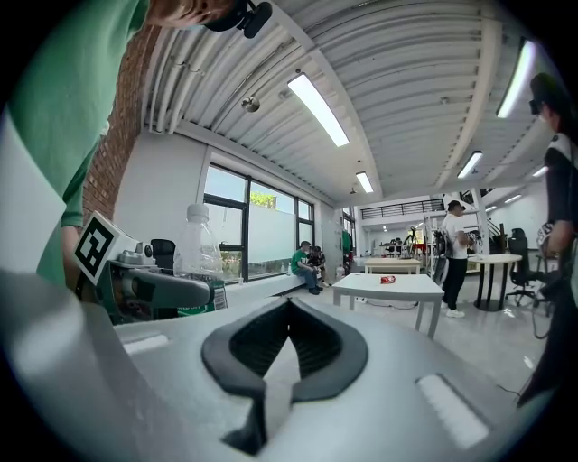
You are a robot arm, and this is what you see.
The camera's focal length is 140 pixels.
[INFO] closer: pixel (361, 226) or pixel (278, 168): Pixel (278, 168)
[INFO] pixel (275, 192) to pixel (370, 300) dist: 10.4 ft
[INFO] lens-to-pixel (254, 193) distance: 9.4 ft
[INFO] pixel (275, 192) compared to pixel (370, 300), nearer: Pixel (370, 300)
